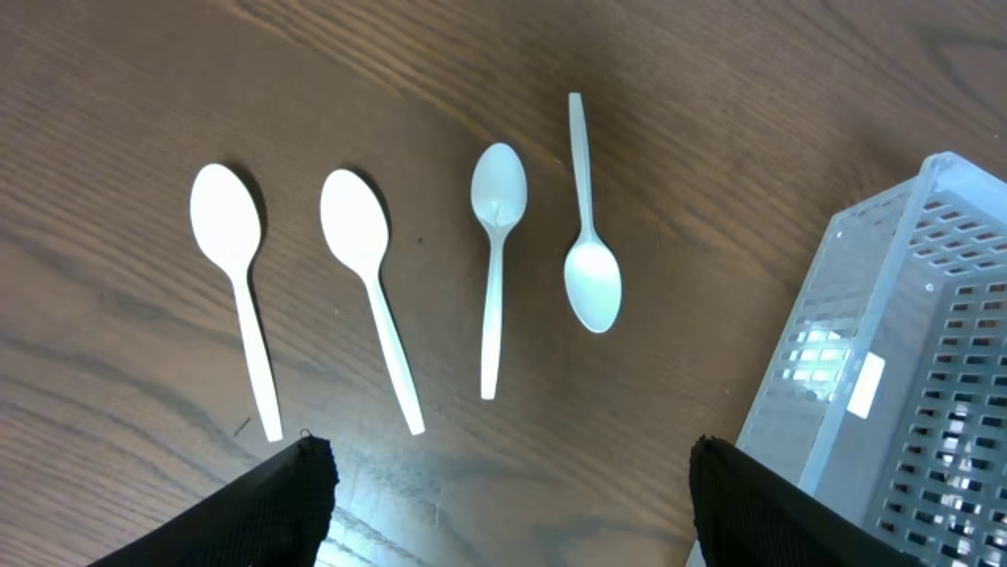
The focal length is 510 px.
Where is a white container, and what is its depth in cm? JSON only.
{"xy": [875, 424], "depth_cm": 35.5}
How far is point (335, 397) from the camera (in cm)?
31.3
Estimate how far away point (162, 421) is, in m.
0.299
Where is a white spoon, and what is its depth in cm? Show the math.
Pixel: (497, 178)
Edge pixels: (499, 144), (499, 358)
Size in the image = 358 - 144 = 214 px
Physical size ≈ 14.3 cm
Depth = focal length * physical size / size in the image = 510 * 14.3 / 214 = 34.1 cm
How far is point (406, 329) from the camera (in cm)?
32.4
